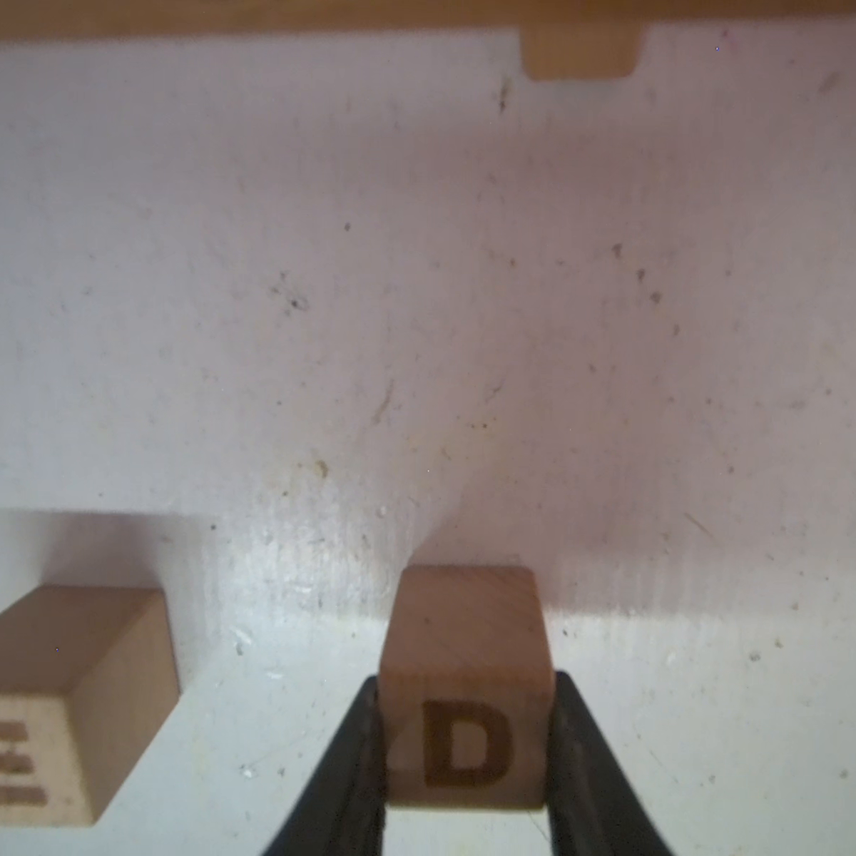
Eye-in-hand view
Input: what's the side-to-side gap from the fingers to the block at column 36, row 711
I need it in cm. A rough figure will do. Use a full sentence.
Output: With respect to the gripper tips, the lateral displacement of the block at column 36, row 711 is 8 cm to the left.
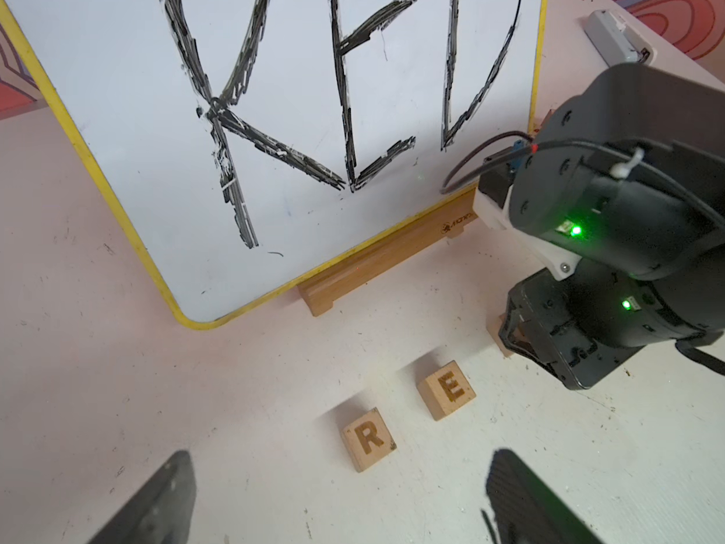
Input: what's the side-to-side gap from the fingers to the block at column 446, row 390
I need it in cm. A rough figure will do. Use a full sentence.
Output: With respect to the gripper tips, the lateral displacement of the block at column 446, row 390 is 8 cm to the right.
